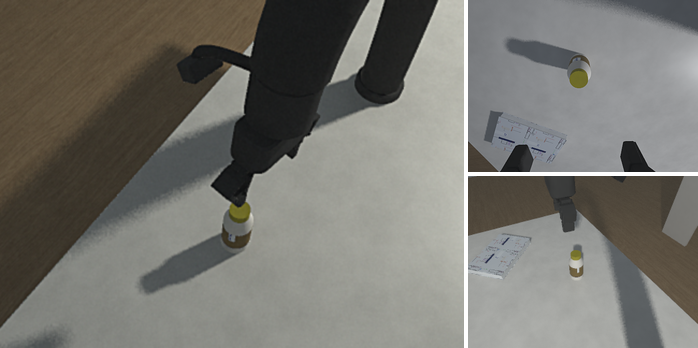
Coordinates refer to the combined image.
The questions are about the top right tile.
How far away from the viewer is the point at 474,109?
0.345 m

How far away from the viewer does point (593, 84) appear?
0.315 meters

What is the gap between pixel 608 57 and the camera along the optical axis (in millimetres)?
286

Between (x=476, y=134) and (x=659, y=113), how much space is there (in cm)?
54.6

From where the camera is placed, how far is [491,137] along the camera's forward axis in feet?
1.288

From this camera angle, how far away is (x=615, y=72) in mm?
302

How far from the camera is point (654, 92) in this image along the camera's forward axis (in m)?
0.326

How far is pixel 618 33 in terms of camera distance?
0.872ft

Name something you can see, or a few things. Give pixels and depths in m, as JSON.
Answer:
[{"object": "book", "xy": [528, 135], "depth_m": 0.361}, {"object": "bottle", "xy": [579, 70], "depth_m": 0.201}]

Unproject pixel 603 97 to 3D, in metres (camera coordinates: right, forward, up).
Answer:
(0.054, 0.332, -0.032)

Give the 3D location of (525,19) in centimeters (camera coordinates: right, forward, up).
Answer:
(-10.8, 25.4, 12.6)

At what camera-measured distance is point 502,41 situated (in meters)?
0.271

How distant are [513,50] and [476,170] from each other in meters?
2.628

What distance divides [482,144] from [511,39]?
362 mm
